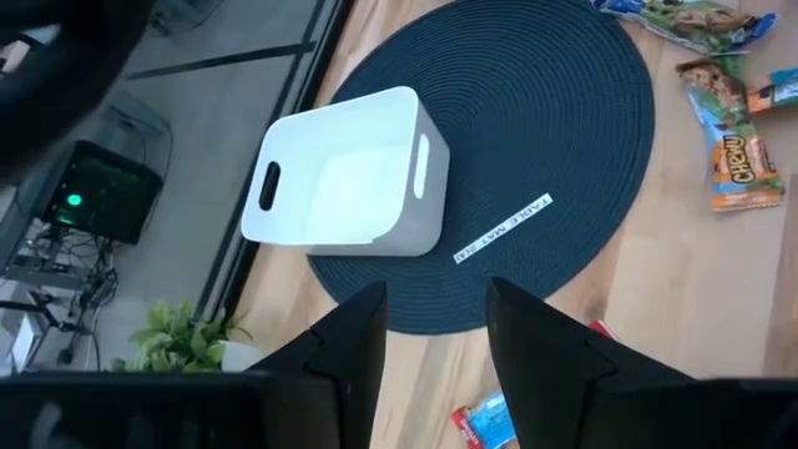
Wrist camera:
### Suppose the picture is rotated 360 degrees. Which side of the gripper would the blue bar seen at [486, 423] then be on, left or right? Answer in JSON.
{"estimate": "right"}

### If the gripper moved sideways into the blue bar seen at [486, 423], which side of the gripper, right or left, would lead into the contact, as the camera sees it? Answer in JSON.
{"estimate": "right"}

